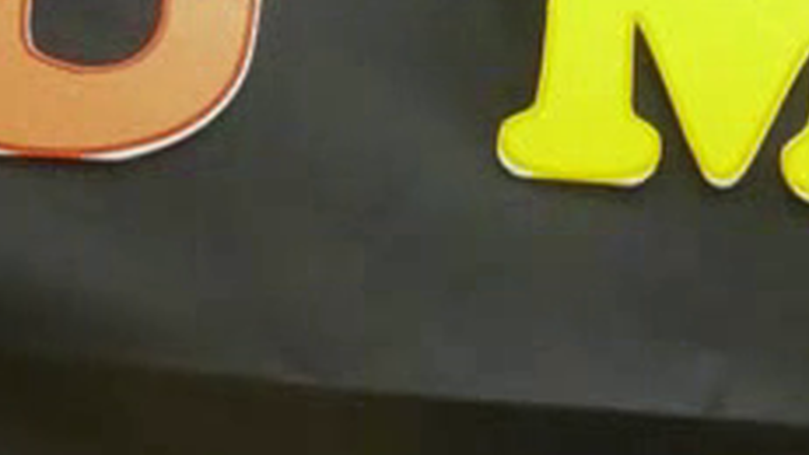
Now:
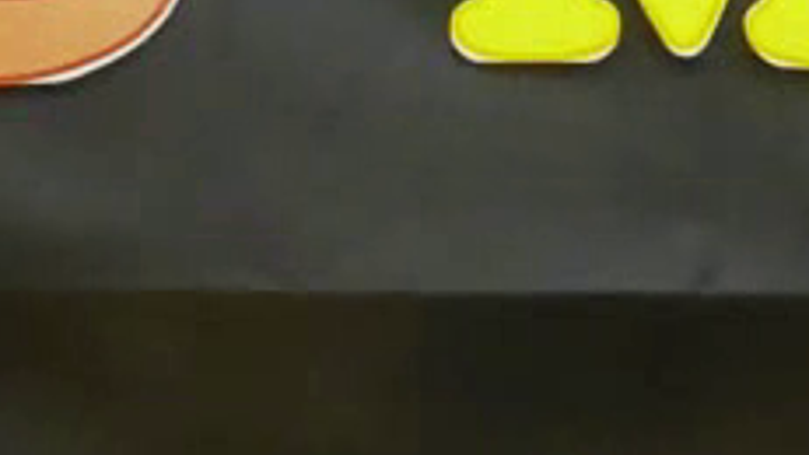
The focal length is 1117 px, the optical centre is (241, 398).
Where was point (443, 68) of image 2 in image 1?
[486, 179]
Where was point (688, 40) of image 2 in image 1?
[725, 169]
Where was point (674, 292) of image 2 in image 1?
[686, 409]
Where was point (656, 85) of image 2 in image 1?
[690, 211]
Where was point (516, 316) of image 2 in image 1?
[532, 422]
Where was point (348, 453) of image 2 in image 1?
out of view
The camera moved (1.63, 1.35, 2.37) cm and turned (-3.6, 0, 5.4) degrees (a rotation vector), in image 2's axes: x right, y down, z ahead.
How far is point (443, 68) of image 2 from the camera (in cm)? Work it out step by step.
Match in image 1: (486, 179)
Lens distortion: too large to triangulate
Depth by eye ≈ 67.0 cm
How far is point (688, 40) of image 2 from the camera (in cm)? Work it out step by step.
Match in image 1: (725, 169)
Lens distortion: too large to triangulate
Depth by eye ≈ 64.5 cm
